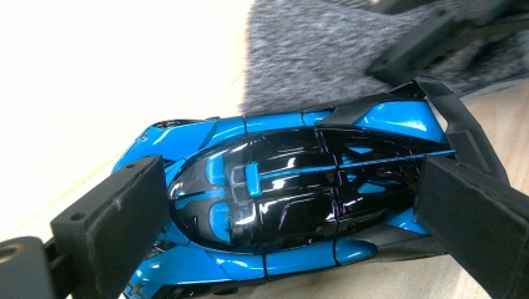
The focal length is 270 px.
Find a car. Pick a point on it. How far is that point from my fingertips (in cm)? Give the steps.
Where the fingertips would meet: pixel (287, 167), depth ~ 11.4 cm
Car: pixel (292, 183), depth ~ 9.1 cm
Ahead = object depth - fingertip depth = 9.1 - 11.4 = -2.3 cm
Right of the fingertips ~ 0.0 cm
Down from the fingertips ~ 0.4 cm
Distance = sqrt(ahead**2 + right**2 + down**2) = sqrt((-2.3)**2 + 0.0**2 + 0.4**2) = 2.3 cm
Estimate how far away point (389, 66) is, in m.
0.120
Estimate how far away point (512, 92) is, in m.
0.152
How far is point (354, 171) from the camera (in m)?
0.095
